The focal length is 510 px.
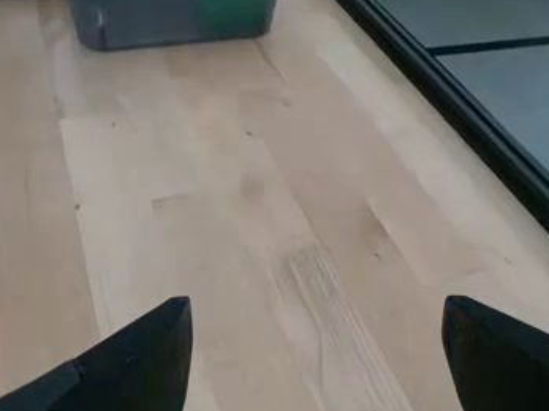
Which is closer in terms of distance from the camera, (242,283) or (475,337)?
(475,337)

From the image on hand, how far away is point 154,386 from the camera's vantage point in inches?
3.15

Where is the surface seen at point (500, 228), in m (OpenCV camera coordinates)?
(0.152, 0.016, 0.346)

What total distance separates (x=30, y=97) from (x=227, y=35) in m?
0.178

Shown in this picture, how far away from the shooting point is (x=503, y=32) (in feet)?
7.533

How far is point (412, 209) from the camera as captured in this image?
34.8cm

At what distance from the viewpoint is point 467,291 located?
1.004ft

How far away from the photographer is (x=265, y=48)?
0.470 metres

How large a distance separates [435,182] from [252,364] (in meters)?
0.196

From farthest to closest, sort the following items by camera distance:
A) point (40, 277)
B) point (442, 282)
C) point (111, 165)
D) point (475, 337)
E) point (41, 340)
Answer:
1. point (111, 165)
2. point (442, 282)
3. point (40, 277)
4. point (41, 340)
5. point (475, 337)

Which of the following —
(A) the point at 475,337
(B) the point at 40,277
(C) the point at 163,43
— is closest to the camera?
(A) the point at 475,337

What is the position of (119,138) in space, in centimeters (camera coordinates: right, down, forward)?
(-11.0, -4.7, 36.3)

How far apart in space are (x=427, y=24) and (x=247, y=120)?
2.123 metres

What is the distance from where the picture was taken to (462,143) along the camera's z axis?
40.7 centimetres

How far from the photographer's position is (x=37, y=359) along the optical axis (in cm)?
24.5

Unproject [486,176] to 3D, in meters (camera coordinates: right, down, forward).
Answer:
(0.157, -0.021, 0.382)

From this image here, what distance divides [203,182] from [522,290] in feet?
0.698

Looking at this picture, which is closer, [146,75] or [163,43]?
[146,75]

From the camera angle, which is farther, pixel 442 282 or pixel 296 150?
pixel 296 150

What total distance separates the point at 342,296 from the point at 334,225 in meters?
0.054

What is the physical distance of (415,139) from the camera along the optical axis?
0.403 metres

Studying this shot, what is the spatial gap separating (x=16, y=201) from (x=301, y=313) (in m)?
0.188

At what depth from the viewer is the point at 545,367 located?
72mm
